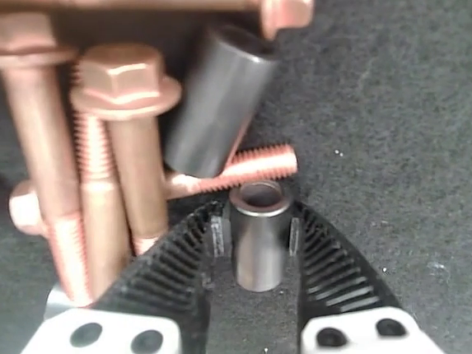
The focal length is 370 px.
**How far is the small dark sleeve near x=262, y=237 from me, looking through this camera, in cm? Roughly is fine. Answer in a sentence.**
Along the camera's viewing axis, the small dark sleeve near x=262, y=237 is 12 cm out.

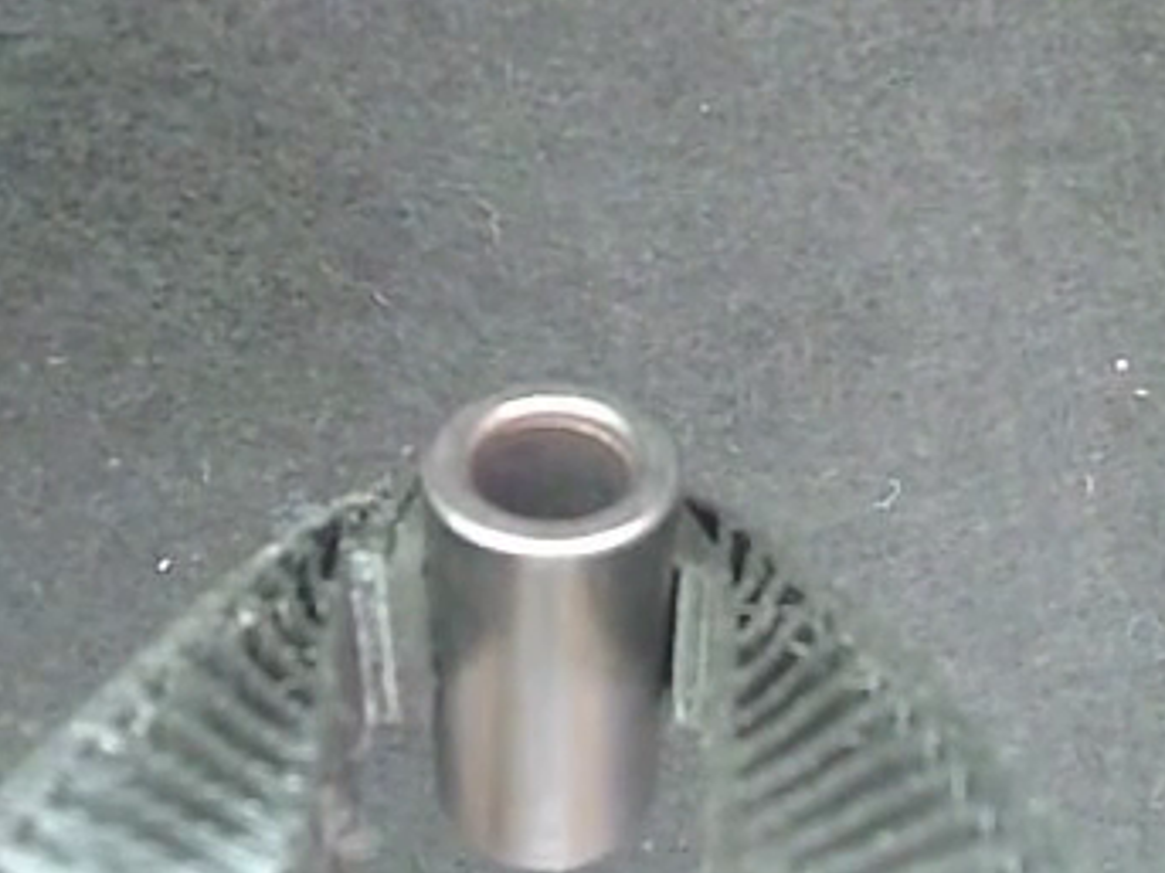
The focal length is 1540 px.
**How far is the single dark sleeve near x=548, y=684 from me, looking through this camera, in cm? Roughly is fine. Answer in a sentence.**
Along the camera's viewing axis, the single dark sleeve near x=548, y=684 is 12 cm out.

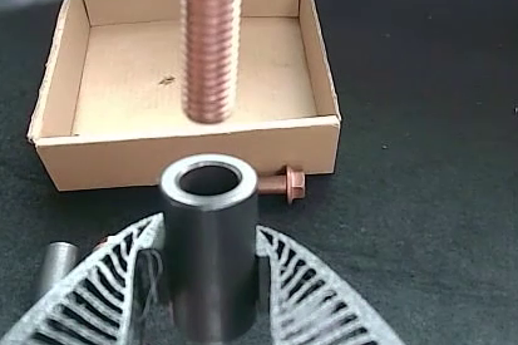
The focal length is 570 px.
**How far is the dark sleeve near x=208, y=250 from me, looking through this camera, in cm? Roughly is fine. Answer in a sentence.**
Along the camera's viewing axis, the dark sleeve near x=208, y=250 is 11 cm out.

